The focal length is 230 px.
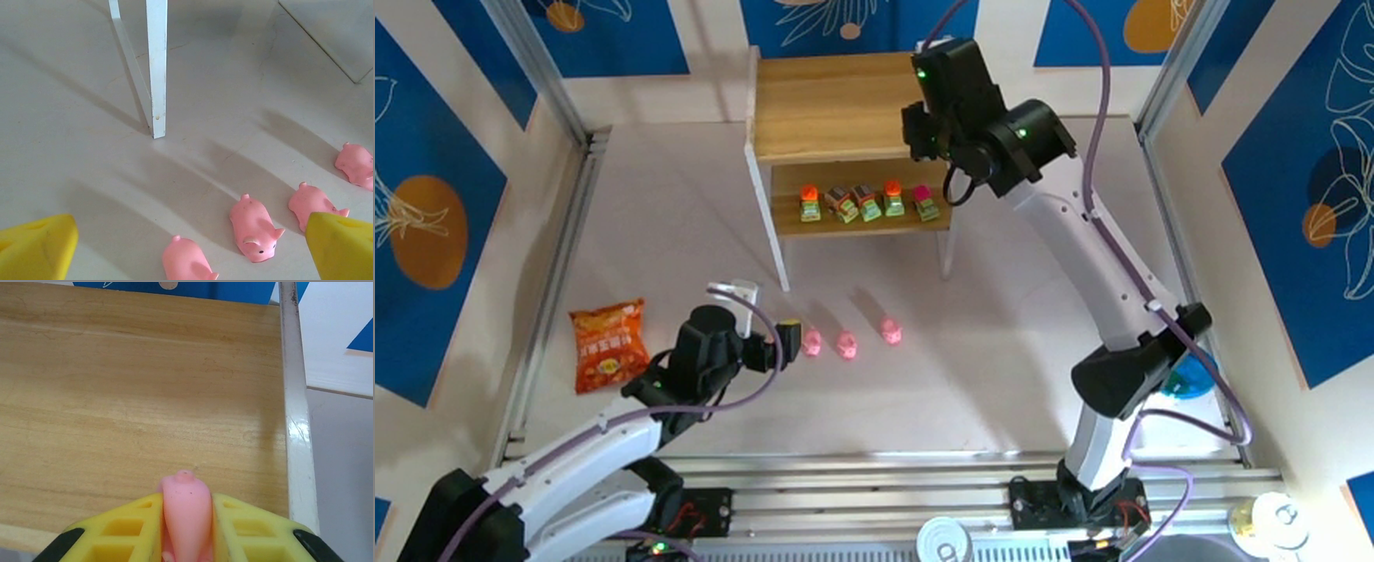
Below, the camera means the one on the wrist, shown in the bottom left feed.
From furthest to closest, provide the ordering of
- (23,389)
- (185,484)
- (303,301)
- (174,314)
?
(303,301) → (174,314) → (23,389) → (185,484)

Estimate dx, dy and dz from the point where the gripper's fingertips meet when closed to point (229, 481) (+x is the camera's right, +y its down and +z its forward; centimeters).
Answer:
(2.2, -0.2, 2.9)

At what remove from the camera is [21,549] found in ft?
0.357

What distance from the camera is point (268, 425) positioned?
0.138 metres

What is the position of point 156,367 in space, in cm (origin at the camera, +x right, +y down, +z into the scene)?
(-2.0, -3.8, 15.8)

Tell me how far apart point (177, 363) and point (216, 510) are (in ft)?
0.365

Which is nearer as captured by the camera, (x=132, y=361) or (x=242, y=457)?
(x=242, y=457)

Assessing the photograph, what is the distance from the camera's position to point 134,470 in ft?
0.413

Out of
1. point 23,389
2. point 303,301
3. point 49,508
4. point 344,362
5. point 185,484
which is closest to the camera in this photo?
point 185,484

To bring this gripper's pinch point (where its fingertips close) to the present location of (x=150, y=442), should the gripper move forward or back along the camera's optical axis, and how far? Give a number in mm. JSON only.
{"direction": "forward", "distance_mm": 39}

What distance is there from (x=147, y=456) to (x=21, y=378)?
10.5 cm

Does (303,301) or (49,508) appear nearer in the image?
(49,508)

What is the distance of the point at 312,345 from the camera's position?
1.486 ft

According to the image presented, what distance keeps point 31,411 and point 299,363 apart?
164 millimetres

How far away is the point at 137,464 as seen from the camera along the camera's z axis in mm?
127

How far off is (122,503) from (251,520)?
72 millimetres

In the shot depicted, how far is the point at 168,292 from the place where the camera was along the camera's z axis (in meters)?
0.413

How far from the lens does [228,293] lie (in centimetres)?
39.4

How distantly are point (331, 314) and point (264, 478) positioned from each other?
0.400m

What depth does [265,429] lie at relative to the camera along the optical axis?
13.7cm

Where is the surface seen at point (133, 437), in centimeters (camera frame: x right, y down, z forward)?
(-3.1, 0.9, 13.5)

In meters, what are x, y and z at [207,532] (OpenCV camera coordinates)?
(0.008, 0.039, 0.080)

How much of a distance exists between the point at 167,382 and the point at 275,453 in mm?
80

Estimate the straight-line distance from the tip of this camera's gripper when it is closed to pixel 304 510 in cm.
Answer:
4.9

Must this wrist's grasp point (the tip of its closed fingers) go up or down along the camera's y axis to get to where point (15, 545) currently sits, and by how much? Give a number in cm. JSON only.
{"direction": "down", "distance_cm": 2.6}

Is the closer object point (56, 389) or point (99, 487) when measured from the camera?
point (99, 487)

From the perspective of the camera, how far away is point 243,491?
0.121m
